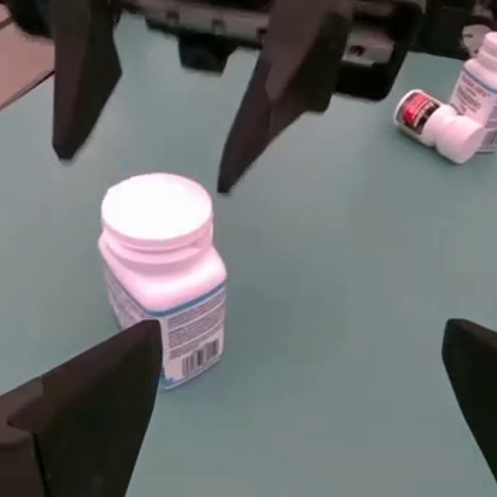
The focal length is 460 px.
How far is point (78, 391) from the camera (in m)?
0.07
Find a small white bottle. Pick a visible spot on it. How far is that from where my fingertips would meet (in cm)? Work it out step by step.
Where the fingertips would meet: at (302, 335), depth: about 10.9 cm
Small white bottle: at (428, 119), depth: about 36.3 cm
Ahead = object depth - fingertip depth = 36.3 - 10.9 = 25.4 cm
Right of the fingertips: about 12.5 cm
Down from the fingertips: about -12.7 cm
Straight-line distance = sqrt(ahead^2 + right^2 + down^2) = sqrt(25.4^2 + 12.5^2 + (-12.7)^2) = 31.0 cm
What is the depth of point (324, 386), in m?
0.21
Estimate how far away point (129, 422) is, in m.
0.09
